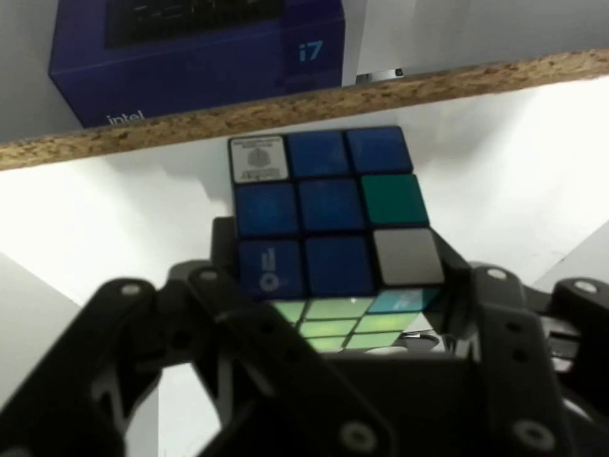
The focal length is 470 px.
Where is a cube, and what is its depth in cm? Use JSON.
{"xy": [332, 205], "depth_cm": 14.5}
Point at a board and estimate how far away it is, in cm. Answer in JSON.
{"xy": [85, 216], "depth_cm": 19.2}
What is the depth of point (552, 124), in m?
0.162
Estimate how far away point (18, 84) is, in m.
0.243
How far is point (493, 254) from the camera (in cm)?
25.6
